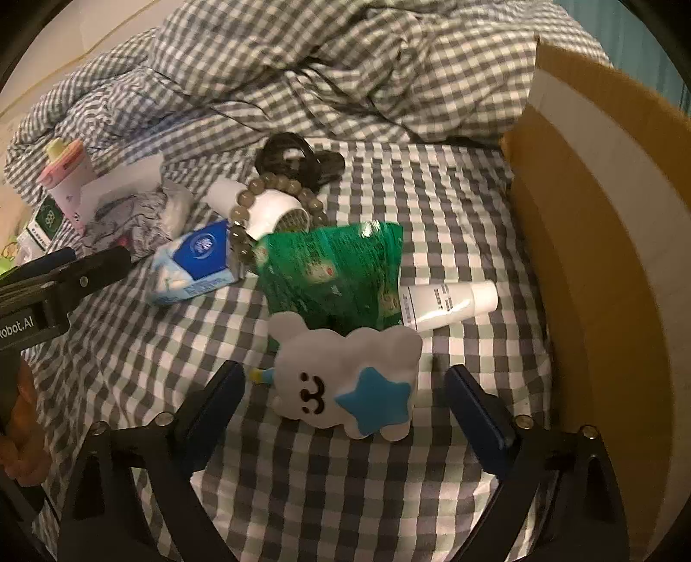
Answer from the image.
What is the distance between the camera and point (391, 362)?
[1] 195 mm
[2] 91 mm
2
Which is farther away in this picture, point (156, 420) or point (125, 279)?
[1] point (156, 420)
[2] point (125, 279)
2
depth of point (272, 113)
[1] 265 mm
[2] 121 mm
1
Compared with point (248, 155), is point (449, 487) closer to the camera?
[1] No
[2] Yes
2
